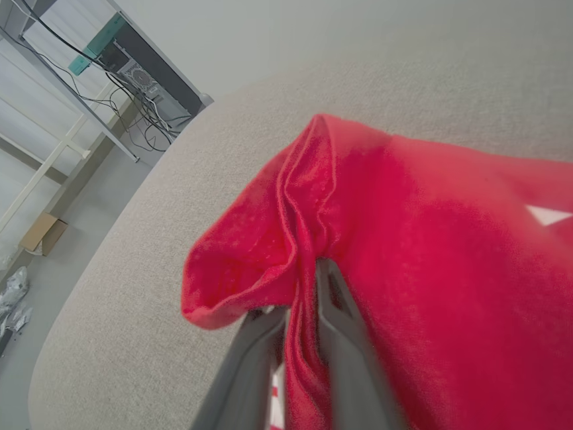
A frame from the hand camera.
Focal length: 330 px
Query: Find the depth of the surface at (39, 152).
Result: 68.0 in
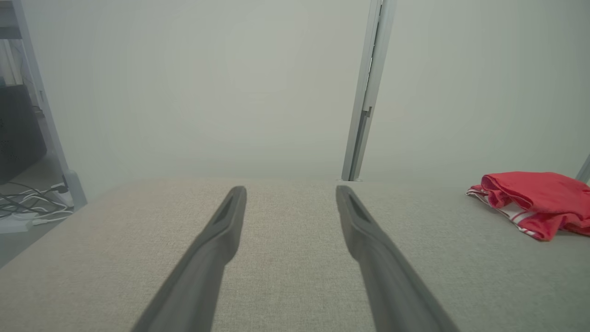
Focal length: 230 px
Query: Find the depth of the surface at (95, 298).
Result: 8.7 in
